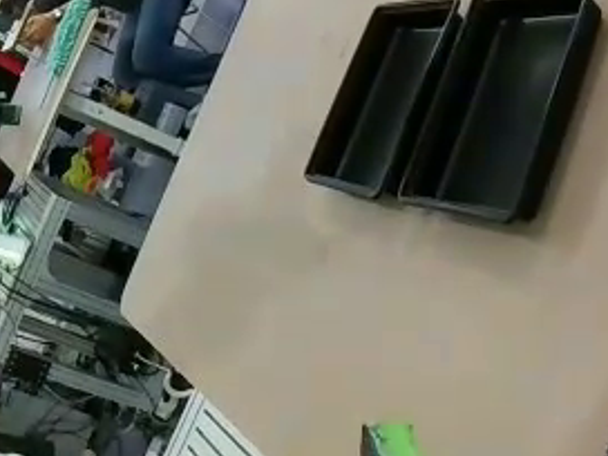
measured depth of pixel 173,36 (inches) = 126.9
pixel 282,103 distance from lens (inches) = 38.0
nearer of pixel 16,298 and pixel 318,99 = pixel 318,99
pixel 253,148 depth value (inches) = 38.9
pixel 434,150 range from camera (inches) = 25.5
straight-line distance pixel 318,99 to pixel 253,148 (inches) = 5.3
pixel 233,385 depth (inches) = 32.0
